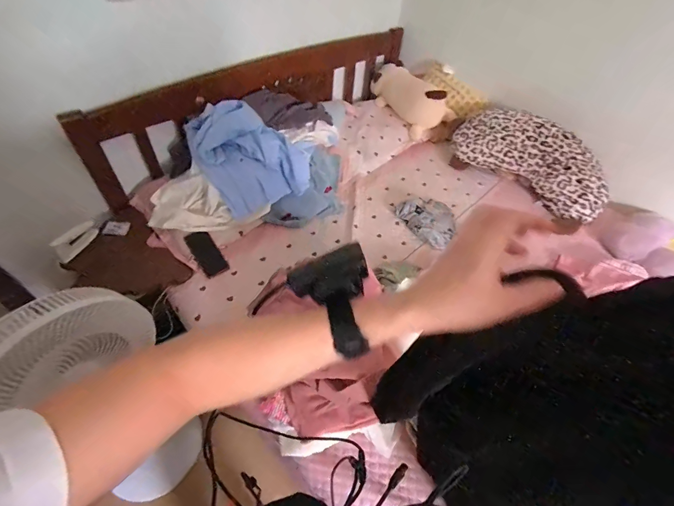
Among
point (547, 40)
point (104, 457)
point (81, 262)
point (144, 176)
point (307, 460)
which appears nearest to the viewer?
point (104, 457)

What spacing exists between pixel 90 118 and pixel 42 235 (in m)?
0.378

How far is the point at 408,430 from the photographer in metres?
0.772

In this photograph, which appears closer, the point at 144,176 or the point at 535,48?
the point at 144,176

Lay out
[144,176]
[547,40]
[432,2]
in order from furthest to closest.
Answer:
[432,2] > [547,40] > [144,176]

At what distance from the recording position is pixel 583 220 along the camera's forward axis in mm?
1294

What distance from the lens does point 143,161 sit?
1222 millimetres

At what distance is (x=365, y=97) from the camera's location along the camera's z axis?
182.5cm

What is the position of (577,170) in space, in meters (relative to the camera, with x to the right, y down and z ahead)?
(0.929, -0.316, 1.305)

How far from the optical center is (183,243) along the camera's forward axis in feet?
3.780

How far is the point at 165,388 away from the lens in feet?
0.814

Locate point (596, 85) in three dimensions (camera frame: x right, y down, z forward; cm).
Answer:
(105.1, -67.8, 136.7)

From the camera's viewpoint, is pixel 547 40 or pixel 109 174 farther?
pixel 547 40

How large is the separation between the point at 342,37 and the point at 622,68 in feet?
3.805

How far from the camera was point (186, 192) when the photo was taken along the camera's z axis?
110.3cm

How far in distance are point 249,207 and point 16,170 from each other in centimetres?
60.1

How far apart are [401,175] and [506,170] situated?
1.536 feet

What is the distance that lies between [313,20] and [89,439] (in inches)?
65.40

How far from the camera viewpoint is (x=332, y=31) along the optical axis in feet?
5.078

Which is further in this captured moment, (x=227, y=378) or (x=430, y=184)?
(x=430, y=184)

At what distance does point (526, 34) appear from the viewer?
4.632 ft

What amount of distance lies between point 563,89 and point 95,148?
1.802 m

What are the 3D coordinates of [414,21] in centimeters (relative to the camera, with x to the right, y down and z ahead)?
(40.4, -120.4, 175.8)
